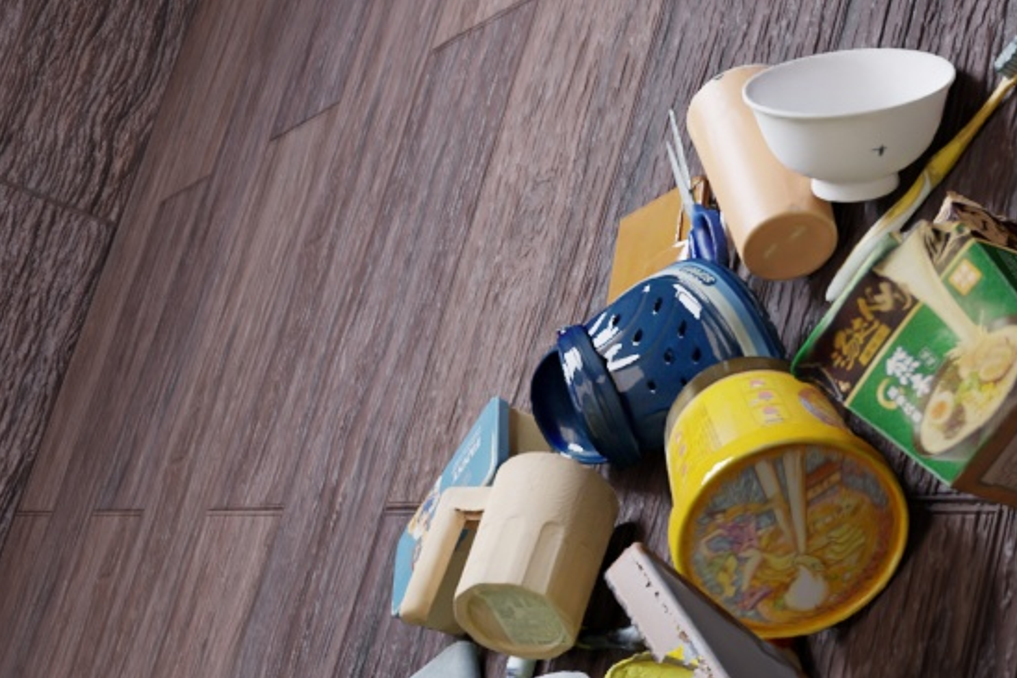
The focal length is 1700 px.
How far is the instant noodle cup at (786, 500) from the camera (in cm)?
88.4
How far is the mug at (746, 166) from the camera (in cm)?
103.2
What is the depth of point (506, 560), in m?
1.035
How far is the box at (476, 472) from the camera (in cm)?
120.0
